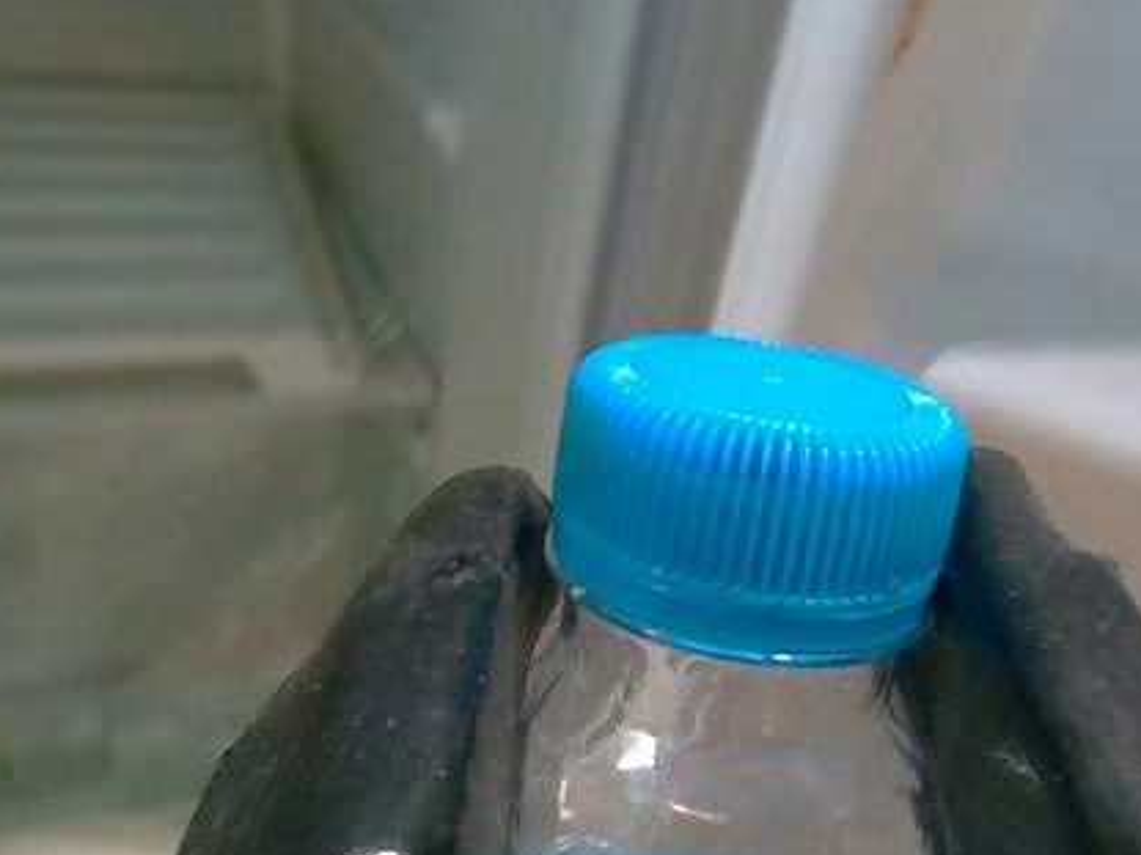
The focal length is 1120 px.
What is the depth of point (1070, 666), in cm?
6.7
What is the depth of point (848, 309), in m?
0.18
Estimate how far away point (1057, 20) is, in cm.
20.2
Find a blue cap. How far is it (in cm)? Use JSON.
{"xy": [760, 493], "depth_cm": 7.3}
